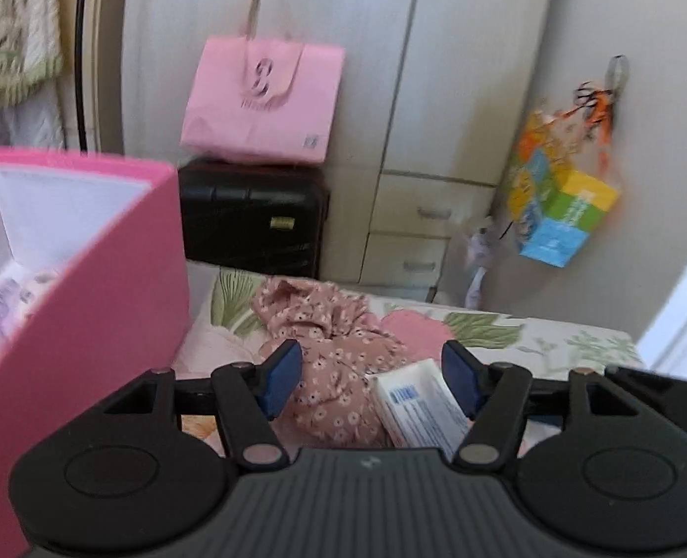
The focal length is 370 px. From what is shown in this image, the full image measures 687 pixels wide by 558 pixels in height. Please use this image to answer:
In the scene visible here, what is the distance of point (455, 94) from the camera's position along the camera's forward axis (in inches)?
32.08

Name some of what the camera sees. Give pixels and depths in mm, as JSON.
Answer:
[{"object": "crumpled pink floral cloth", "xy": [327, 352], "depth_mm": 191}, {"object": "white printed packet", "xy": [421, 409], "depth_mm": 179}, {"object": "colourful bag", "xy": [557, 193], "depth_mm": 528}, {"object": "pink paper bag", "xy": [265, 104], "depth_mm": 694}, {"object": "open pink box", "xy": [92, 312], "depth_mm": 122}, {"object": "wardrobe", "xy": [463, 79], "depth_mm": 792}]

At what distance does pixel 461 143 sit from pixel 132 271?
0.926 metres

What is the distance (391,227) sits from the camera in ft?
3.457

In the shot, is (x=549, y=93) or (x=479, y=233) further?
(x=479, y=233)

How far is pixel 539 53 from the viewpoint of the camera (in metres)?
0.770

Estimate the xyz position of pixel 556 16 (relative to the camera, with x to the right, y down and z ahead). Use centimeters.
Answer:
(55.0, -68.9, 66.6)

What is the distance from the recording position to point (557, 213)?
0.548 metres

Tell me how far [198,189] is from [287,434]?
64.5 centimetres

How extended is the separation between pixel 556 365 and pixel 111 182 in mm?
344

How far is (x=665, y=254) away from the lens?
0.388 metres

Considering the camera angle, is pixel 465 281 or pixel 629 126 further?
pixel 465 281

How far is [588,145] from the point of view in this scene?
0.539 meters

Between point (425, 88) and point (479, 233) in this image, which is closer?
point (425, 88)

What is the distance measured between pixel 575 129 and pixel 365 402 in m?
0.656

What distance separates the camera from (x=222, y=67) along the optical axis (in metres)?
0.670

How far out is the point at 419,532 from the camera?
0.044 m

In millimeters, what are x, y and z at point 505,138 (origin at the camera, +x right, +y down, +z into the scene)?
(440, -383, 891)
